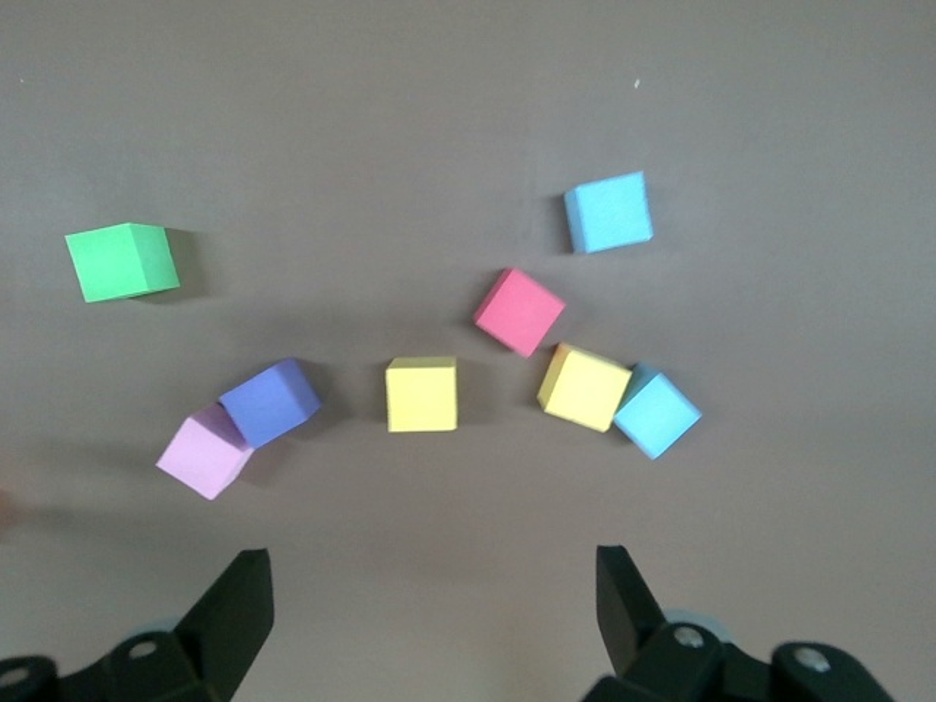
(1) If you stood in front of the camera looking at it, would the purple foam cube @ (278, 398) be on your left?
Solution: No.
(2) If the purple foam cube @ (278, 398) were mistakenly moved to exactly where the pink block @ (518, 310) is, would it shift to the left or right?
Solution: Right.
